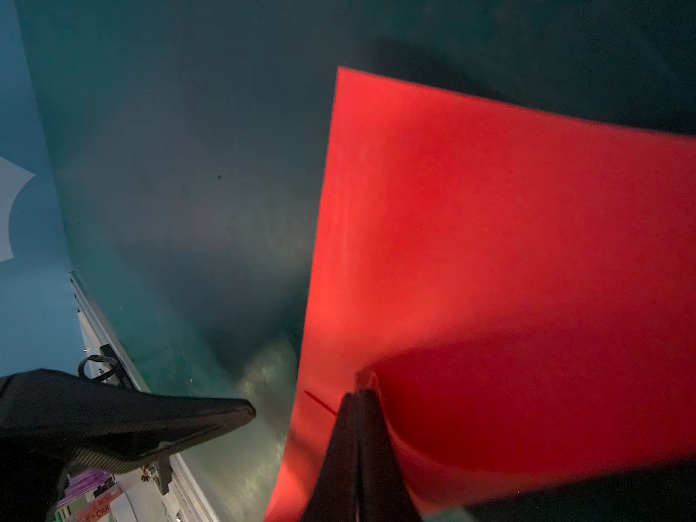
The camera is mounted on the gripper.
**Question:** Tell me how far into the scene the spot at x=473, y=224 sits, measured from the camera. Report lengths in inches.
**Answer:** 2.7 inches

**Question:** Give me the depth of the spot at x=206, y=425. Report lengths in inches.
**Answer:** 5.1 inches

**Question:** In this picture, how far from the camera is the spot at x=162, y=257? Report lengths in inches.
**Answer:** 8.0 inches

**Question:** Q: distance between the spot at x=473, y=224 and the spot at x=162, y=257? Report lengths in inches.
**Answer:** 8.2 inches

